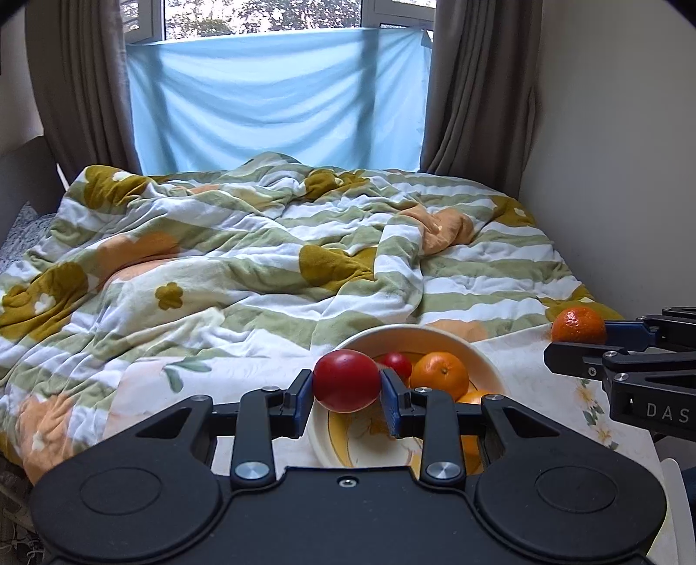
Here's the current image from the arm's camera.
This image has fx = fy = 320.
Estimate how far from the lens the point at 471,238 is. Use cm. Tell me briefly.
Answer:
The estimated depth of the point at 471,238 from the camera is 86.6 cm.
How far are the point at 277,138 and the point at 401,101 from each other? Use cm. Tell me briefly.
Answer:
The point at 277,138 and the point at 401,101 are 56.3 cm apart.
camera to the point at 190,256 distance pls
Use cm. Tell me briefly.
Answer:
From where the picture was taken, the point at 190,256 is about 72.9 cm away.
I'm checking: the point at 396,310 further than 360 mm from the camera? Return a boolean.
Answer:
true
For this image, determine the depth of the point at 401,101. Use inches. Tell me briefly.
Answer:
Along the camera's viewing axis, the point at 401,101 is 47.3 in out.
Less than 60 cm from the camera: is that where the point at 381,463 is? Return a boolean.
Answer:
true
